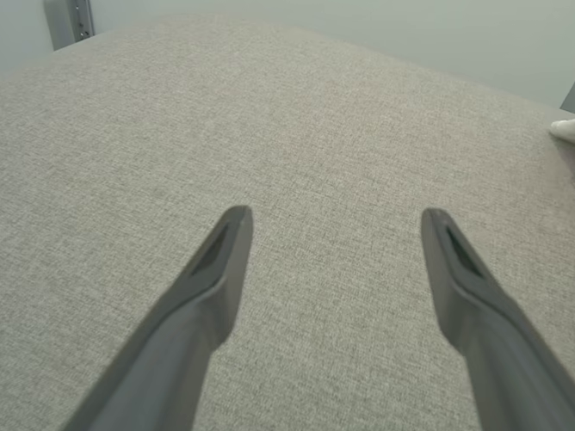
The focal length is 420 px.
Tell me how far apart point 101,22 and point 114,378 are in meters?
1.021

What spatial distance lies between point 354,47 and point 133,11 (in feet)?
2.030

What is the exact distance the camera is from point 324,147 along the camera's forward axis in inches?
11.14

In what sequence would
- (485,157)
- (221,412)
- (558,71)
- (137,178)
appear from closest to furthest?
(221,412) < (137,178) < (485,157) < (558,71)

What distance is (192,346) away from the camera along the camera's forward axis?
0.245 feet

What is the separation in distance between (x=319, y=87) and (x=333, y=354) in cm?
23.5

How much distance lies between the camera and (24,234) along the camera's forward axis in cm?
21.8

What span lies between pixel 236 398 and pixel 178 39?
34.7 cm

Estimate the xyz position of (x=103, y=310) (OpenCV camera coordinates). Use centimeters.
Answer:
(-8.1, 4.2, 19.4)

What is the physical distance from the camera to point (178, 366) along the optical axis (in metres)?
0.070

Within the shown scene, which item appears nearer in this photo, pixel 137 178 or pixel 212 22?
pixel 137 178

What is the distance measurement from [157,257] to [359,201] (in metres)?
0.116

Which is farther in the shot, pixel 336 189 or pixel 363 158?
pixel 363 158

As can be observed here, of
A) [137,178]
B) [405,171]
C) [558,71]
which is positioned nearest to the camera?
[137,178]

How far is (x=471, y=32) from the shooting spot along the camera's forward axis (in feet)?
2.159

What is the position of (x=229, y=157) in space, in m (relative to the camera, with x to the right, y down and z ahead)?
(-0.036, -0.036, 0.266)

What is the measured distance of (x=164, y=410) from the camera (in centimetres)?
6.5

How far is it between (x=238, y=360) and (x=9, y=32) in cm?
78.7

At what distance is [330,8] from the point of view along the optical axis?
28.35 inches

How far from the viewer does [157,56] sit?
0.368 meters

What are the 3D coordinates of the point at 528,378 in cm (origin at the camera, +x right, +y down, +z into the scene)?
(3.7, 2.6, 6.3)

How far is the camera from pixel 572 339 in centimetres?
19.5
